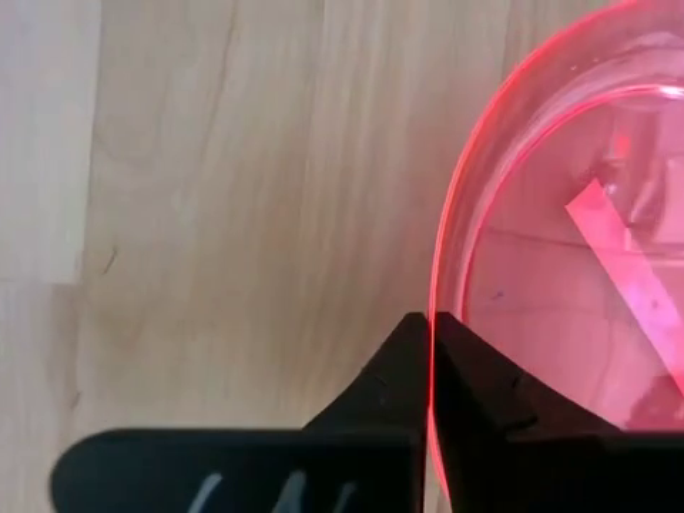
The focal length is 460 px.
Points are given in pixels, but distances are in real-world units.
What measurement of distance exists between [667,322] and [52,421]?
163 millimetres

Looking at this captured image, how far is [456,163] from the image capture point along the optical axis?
4.61 inches

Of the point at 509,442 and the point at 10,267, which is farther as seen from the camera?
the point at 10,267

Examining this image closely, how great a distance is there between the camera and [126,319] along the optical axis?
0.111m

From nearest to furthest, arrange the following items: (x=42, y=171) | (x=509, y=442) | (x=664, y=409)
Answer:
(x=509, y=442) → (x=42, y=171) → (x=664, y=409)

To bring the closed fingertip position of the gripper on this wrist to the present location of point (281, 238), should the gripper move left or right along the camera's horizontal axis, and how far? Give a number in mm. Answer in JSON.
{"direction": "left", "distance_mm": 35}

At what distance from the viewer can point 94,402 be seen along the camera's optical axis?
4.39 inches

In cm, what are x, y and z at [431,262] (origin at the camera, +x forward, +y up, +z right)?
(11.9, -0.2, 2.3)

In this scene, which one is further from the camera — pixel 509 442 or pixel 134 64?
pixel 134 64

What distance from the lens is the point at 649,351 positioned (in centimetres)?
12.7

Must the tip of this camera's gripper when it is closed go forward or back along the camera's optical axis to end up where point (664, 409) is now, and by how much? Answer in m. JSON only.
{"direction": "forward", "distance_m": 0.021}

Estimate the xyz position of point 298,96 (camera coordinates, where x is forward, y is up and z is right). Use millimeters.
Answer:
(111, 38, -10)

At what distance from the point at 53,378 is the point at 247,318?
45 mm

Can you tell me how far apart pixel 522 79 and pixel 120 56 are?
0.316 feet

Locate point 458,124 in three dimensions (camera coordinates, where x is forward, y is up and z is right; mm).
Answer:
(116, 34, 30)

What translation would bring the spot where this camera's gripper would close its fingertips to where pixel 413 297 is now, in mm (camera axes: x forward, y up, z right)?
(11, 10, -1)

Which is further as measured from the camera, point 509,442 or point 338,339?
point 338,339

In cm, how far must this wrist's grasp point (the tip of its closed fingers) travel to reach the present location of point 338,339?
2.3

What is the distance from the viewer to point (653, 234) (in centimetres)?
12.2

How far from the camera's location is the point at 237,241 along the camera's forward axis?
0.368ft

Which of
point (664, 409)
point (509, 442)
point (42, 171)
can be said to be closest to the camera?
point (509, 442)

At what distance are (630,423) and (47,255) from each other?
0.525ft

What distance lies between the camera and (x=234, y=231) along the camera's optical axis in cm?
11.2

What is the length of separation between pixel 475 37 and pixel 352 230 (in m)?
0.058

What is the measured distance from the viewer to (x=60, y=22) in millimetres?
104

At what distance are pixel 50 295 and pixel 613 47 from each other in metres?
0.153

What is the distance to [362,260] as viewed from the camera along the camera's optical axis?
0.382 feet
